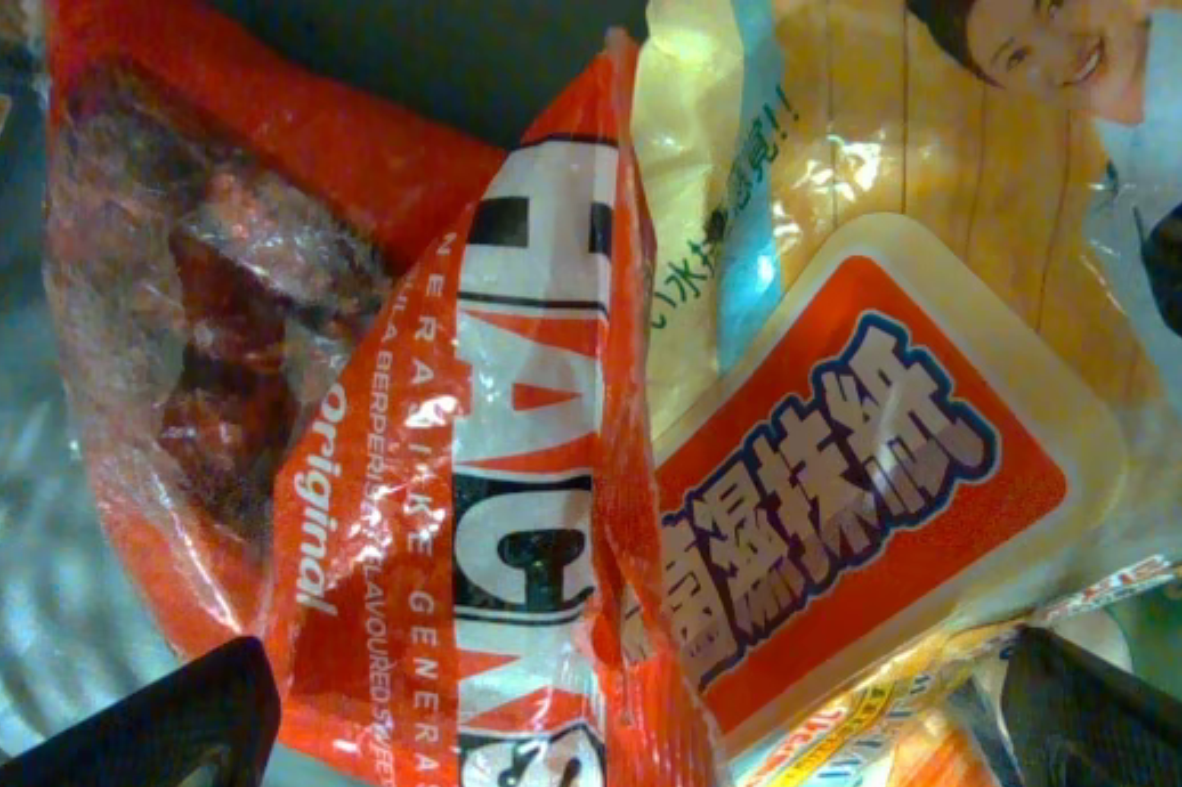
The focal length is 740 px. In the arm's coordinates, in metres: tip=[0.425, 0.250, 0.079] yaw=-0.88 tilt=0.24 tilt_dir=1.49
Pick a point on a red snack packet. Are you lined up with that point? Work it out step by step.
Red snack packet: at (468, 512)
Going straight down, the gripper lands at: (638, 673)
Error right in the image ≈ -0.017 m
Error up in the image ≈ 0.025 m
Image right, in the arm's axes = (cos(yaw), sin(yaw)) = (cos(-0.88), sin(-0.88)) = (0.637, -0.771)
Image up, in the arm's axes = (-sin(yaw), cos(yaw)) = (0.771, 0.637)
Move = error right * image right + error up * image up = -0.017 * (0.637, -0.771) + 0.025 * (0.771, 0.637) = (0.008, 0.029) m
Target = tip + move = (0.425, 0.250) + (0.008, 0.029) = (0.433, 0.279) m
Length of the move = sqrt(0.008^2 + 0.029^2) = 0.030 m
Lined up (within 0.02 m)? 0.030 >= 0.02, so no
